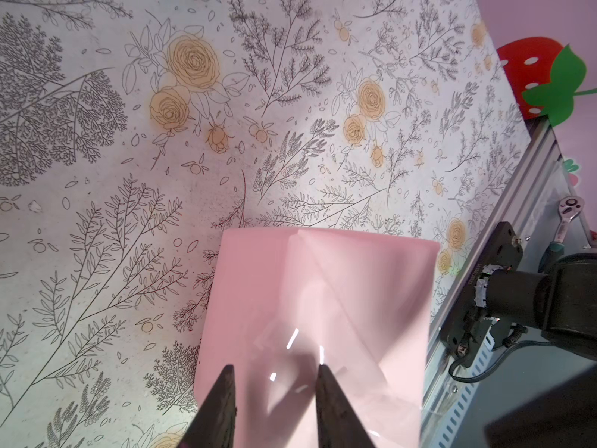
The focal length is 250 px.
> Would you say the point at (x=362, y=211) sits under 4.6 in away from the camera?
No
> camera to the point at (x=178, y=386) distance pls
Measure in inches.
7.3 in
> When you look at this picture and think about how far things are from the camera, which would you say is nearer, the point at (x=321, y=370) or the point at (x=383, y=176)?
The point at (x=321, y=370)
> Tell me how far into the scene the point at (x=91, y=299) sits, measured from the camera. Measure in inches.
6.3 in
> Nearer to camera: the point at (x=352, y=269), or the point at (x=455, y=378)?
The point at (x=352, y=269)
